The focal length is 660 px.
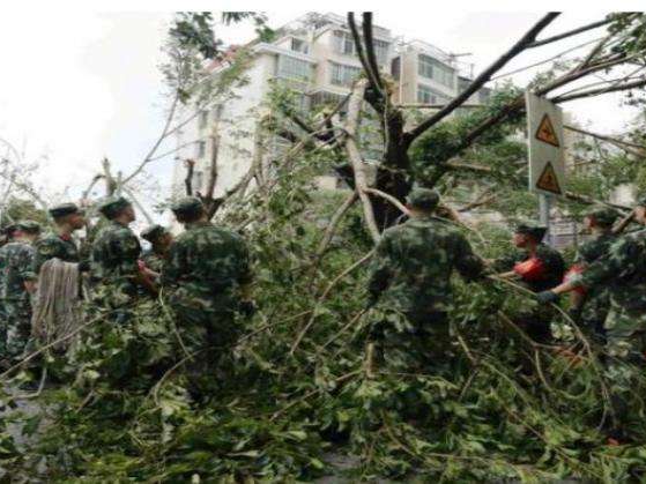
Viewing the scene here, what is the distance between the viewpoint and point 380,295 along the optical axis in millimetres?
4597

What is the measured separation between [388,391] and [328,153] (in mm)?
3292

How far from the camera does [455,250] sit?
14.4 ft

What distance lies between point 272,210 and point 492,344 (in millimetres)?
2167

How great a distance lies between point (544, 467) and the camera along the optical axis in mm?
3584

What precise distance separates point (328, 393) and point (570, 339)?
1818 mm

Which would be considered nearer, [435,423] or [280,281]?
[435,423]

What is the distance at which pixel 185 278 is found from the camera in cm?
467

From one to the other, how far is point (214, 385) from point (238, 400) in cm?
28

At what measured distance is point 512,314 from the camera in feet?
15.6

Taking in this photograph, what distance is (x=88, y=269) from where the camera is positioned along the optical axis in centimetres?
561

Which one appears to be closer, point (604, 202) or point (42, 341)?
point (42, 341)

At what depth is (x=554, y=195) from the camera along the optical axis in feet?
15.7

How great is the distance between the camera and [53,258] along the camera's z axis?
221 inches

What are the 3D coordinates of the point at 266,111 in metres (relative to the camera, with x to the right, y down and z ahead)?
(-0.72, -1.67, 8.54)

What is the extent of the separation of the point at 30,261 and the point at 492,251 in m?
4.22

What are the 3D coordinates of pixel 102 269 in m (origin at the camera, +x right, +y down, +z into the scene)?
(-1.67, 0.21, 5.08)

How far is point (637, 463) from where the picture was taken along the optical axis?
3.56 metres

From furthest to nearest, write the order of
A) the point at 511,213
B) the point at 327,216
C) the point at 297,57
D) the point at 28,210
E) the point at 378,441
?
the point at 297,57
the point at 28,210
the point at 511,213
the point at 327,216
the point at 378,441

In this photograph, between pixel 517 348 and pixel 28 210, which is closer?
pixel 517 348

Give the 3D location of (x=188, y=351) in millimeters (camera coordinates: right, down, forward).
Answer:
(-912, 748, 4550)

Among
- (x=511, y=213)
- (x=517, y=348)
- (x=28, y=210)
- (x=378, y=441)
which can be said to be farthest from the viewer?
(x=28, y=210)

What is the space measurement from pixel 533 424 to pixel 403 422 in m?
0.78
